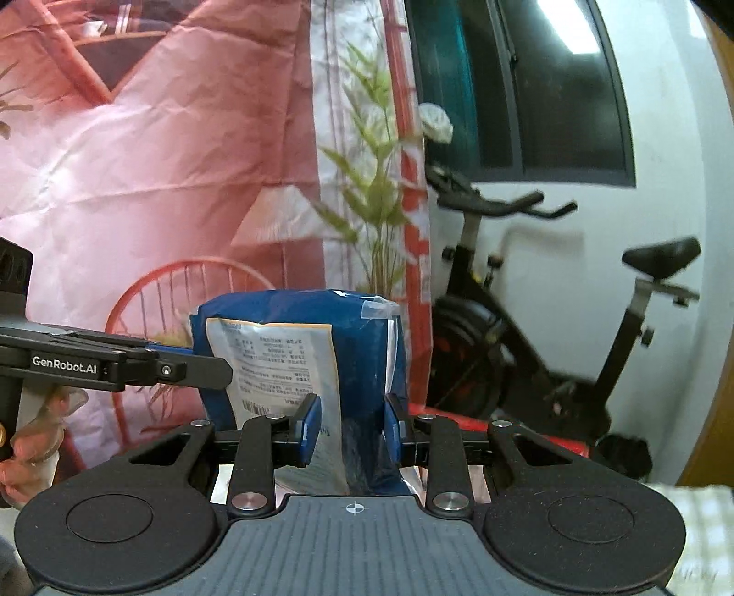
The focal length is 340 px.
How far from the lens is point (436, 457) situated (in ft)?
0.240

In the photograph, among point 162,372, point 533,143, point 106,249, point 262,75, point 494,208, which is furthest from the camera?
point 533,143

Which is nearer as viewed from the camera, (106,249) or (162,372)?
(162,372)

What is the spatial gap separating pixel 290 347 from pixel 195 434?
0.061m

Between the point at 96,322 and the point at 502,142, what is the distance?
156.2 centimetres

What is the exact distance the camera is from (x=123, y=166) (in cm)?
47.3

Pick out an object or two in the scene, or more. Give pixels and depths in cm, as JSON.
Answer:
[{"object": "pink backdrop", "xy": [160, 161], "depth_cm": 51.8}]

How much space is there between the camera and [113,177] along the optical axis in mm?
467

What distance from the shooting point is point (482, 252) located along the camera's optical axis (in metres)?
1.110

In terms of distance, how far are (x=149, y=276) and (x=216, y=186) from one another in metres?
0.218

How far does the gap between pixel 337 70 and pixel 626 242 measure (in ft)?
3.422

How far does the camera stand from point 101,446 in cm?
52.5

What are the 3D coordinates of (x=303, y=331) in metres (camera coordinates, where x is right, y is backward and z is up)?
(-0.018, -0.132, -0.004)

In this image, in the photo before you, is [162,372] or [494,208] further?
[494,208]

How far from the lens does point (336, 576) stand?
1.59 inches

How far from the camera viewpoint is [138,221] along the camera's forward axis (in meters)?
0.520

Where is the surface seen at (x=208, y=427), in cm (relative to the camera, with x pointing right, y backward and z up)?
(-4.0, -8.7, -3.0)

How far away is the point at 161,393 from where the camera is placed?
23.91 inches
